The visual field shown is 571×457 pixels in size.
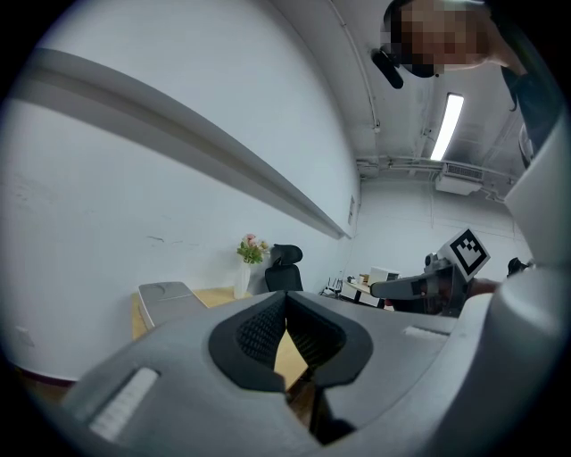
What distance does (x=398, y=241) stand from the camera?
290.2 cm

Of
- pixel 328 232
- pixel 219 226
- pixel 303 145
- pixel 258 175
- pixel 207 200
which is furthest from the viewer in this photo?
pixel 328 232

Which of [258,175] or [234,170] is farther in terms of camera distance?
[258,175]

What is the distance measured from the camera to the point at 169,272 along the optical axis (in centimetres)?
51.5

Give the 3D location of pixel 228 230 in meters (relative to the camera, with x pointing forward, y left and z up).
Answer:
(0.775, 0.354, -0.023)

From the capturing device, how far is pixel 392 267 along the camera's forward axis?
2.869 m

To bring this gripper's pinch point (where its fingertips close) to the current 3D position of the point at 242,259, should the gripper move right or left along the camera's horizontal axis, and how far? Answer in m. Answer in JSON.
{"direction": "left", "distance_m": 0.264}

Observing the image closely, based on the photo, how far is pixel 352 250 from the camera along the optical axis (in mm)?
3543

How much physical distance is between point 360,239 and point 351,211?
3.476 ft

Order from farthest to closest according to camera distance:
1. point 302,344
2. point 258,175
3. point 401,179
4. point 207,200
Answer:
point 401,179, point 258,175, point 207,200, point 302,344

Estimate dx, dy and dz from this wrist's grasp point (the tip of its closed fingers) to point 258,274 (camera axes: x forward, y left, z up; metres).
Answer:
(0.920, 0.240, -0.329)

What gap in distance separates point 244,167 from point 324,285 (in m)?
2.468

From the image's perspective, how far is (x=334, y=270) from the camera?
9.331 feet

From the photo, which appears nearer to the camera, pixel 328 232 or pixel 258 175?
pixel 258 175

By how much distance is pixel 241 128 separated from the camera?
1.832 feet

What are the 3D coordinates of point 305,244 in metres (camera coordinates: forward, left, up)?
(1.593, -0.220, -0.207)

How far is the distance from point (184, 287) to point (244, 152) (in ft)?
2.392

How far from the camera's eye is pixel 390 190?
126.47 inches

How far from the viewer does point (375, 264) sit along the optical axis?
10.258 ft

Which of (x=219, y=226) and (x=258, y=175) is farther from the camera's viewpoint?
(x=258, y=175)

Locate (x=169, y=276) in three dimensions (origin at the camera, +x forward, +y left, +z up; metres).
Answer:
(0.514, 0.576, -0.243)

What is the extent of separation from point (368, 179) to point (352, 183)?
1434 mm

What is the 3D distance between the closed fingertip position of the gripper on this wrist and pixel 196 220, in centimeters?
69.5

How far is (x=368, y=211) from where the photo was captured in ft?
11.432

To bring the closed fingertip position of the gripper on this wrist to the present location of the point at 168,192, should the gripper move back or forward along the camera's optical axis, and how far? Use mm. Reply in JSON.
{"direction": "forward", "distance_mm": 373}

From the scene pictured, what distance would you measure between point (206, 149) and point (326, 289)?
282.9cm

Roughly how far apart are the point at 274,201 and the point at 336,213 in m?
1.191
